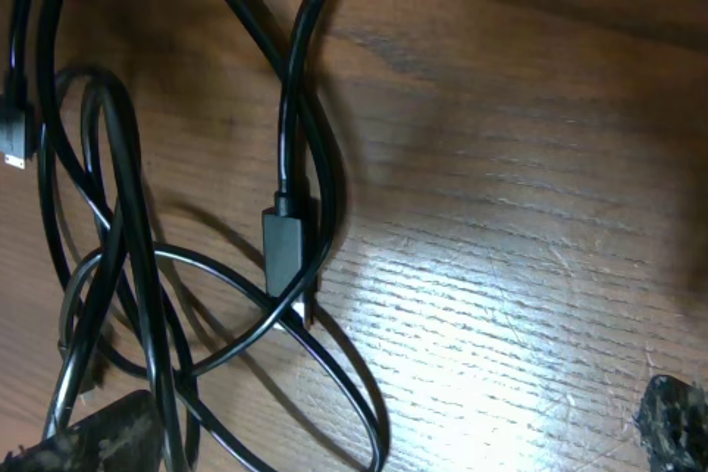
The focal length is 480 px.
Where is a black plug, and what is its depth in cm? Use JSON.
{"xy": [15, 124], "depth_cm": 16.1}
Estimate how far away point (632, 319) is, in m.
0.12
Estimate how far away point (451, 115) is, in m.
0.12
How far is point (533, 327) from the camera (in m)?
0.12
